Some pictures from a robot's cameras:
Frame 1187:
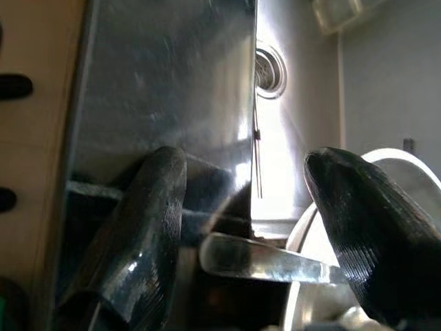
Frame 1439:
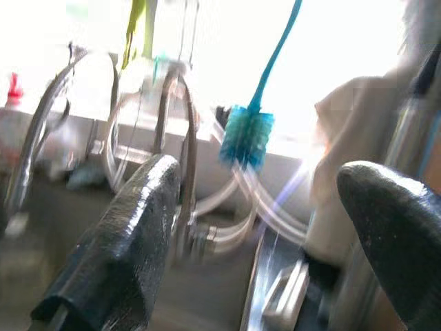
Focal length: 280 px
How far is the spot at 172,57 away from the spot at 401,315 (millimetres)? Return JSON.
{"answer_mm": 530}

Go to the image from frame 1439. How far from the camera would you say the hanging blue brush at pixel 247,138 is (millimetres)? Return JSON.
{"answer_mm": 329}

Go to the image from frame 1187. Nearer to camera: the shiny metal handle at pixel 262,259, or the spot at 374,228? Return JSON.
{"answer": "spot at 374,228"}

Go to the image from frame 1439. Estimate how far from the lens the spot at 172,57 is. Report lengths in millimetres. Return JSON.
{"answer_mm": 523}

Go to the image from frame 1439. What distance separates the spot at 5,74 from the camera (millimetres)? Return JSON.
{"answer_mm": 550}

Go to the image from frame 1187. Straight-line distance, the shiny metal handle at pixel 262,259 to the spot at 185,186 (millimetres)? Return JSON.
{"answer_mm": 42}

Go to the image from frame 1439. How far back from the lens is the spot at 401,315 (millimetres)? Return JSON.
{"answer_mm": 71}

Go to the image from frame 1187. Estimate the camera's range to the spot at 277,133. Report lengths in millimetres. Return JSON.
{"answer_mm": 472}

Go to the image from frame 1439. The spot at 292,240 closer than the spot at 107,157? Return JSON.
{"answer": true}

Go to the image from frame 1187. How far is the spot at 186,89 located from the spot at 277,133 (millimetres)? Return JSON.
{"answer_mm": 374}

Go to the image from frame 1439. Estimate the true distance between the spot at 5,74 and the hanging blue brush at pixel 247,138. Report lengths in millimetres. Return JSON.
{"answer_mm": 536}

